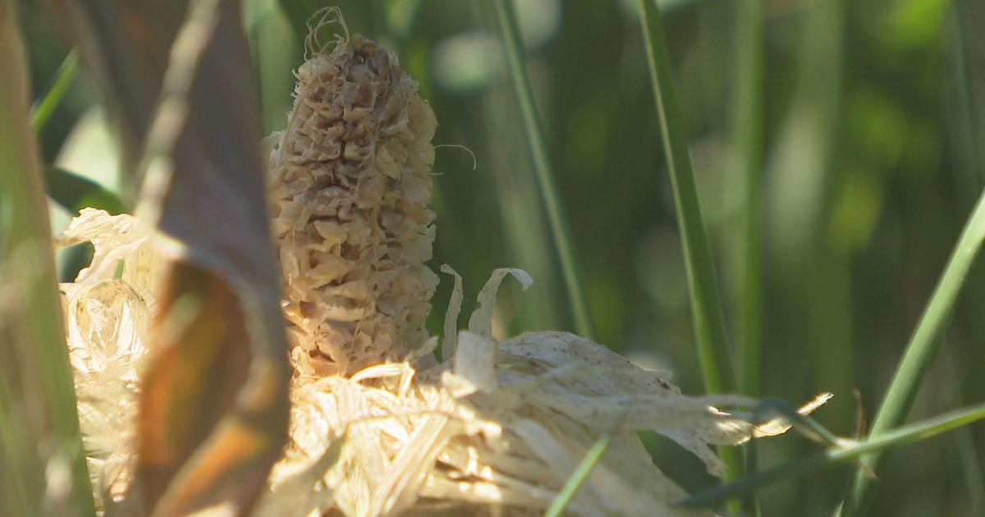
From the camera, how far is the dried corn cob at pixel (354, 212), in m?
It's about 0.431 m away.
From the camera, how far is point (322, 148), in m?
It's about 0.430 m away.
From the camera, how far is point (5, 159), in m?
It's about 0.326 m away.
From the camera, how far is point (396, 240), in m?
It's about 0.443 m away.
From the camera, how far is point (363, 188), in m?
It's about 0.427 m away.
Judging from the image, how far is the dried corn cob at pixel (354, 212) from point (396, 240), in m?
Around 0.019 m.
